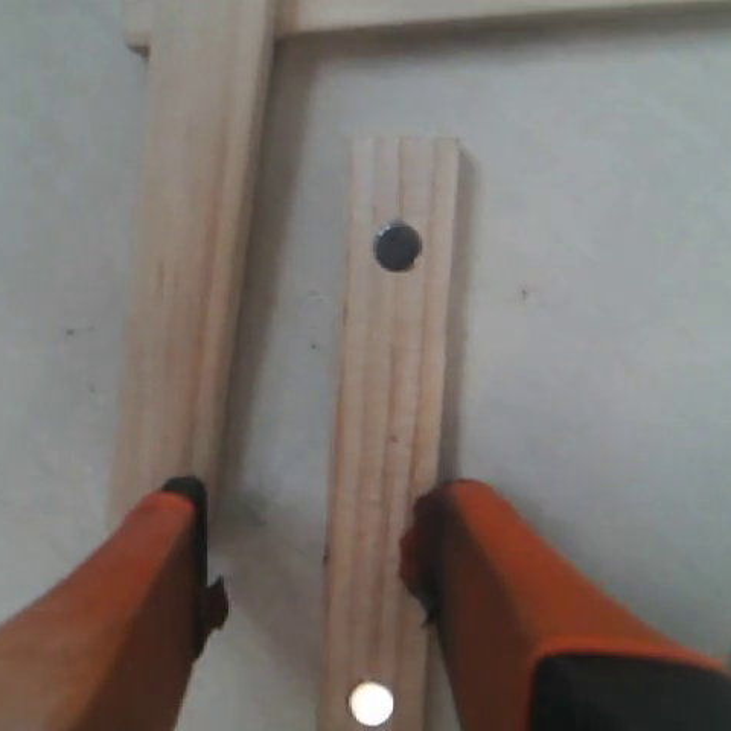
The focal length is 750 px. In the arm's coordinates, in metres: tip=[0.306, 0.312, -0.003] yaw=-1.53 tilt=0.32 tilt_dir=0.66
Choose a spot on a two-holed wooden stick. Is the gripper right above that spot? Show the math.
Two-holed wooden stick: pixel (393, 381)
Going straight down, the gripper lands at: (327, 530)
Gap right in the picture ≈ 0.010 m
Gap up in the picture ≈ 0.025 m
Picture right, in the arm's axes = (cos(yaw), sin(yaw)) = (cos(-1.53), sin(-1.53)) = (0.041, -0.999)
Picture up, in the arm's axes = (-sin(yaw), cos(yaw)) = (0.999, 0.041)
Move = gap right * picture right + gap up * picture up = 0.010 * (0.041, -0.999) + 0.025 * (0.999, 0.041) = (0.025, -0.009) m
Target = tip + move = (0.306, 0.312) + (0.025, -0.009) = (0.331, 0.303) m
Length of the move = sqrt(0.025^2 + (-0.009)^2) = 0.027 m
Lined up (within 0.02 m)? 0.027 >= 0.02, so no
